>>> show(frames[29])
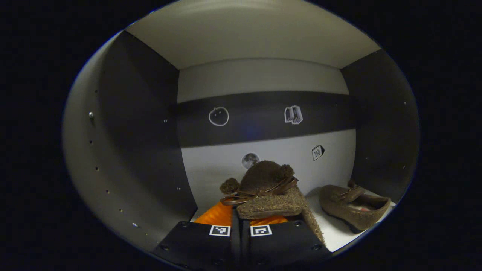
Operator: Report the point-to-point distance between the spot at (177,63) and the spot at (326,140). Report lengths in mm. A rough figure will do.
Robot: 459
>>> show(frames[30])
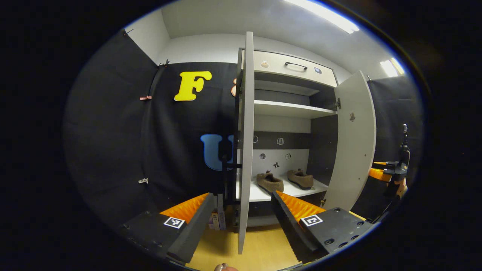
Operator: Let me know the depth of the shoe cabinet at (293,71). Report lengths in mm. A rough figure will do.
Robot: 478
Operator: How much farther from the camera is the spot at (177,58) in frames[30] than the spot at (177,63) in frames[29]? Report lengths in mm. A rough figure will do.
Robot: 653
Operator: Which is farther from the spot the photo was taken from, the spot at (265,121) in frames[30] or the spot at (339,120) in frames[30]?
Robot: spot at (265,121) in frames[30]
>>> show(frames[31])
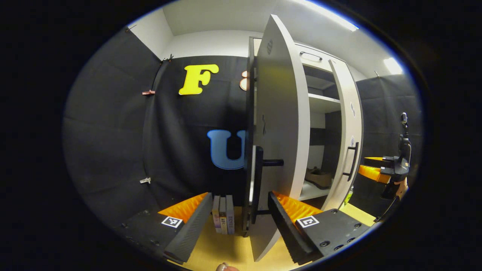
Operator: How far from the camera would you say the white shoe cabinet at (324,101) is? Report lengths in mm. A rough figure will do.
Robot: 432
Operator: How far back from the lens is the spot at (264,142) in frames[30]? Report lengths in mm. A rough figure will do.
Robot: 766
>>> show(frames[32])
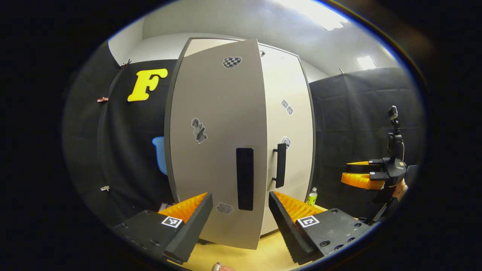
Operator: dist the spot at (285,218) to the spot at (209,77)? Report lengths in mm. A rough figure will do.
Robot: 338
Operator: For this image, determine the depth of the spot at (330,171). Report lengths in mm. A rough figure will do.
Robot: 973
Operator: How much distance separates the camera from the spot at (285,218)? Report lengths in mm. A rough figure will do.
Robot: 75
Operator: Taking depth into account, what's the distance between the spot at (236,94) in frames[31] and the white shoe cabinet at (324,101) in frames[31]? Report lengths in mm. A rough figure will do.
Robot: 679
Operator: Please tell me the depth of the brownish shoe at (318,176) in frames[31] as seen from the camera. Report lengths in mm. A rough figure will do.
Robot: 471
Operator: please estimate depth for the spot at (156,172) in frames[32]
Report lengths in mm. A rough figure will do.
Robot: 713
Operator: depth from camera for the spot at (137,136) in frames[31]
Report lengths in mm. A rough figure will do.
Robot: 653
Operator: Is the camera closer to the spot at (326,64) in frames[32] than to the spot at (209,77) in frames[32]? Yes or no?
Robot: No.
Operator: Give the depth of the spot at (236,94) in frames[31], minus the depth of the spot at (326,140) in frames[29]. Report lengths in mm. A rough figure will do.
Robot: 658
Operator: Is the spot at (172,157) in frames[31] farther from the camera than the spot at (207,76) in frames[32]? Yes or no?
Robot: Yes.
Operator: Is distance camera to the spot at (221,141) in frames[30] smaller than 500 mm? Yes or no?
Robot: No.
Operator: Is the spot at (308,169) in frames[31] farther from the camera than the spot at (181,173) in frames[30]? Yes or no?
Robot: No.
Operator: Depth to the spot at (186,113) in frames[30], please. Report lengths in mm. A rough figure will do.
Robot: 908
